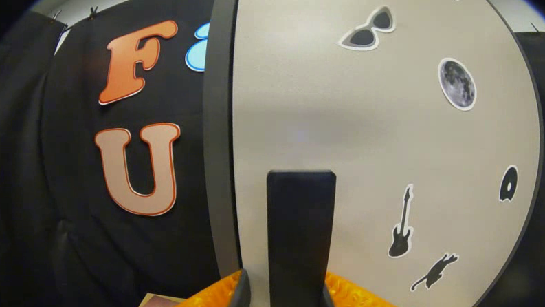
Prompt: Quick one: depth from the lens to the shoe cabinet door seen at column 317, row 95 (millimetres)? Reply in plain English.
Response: The shoe cabinet door seen at column 317, row 95 has a depth from the camera of 121 millimetres.

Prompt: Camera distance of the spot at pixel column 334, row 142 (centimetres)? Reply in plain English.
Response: The spot at pixel column 334, row 142 appears at a camera distance of 12.4 centimetres.

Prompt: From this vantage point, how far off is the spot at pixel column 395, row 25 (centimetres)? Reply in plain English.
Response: The camera is separated from the spot at pixel column 395, row 25 by 11.5 centimetres.

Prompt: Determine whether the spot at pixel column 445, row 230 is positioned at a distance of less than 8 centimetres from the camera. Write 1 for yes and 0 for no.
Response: 0

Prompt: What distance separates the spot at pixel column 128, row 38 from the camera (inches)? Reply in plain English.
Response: The depth of the spot at pixel column 128, row 38 is 21.3 inches.

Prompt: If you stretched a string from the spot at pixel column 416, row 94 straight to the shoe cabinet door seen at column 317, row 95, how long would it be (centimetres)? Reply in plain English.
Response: Going straight from the spot at pixel column 416, row 94 to the shoe cabinet door seen at column 317, row 95 covers 6.7 centimetres.

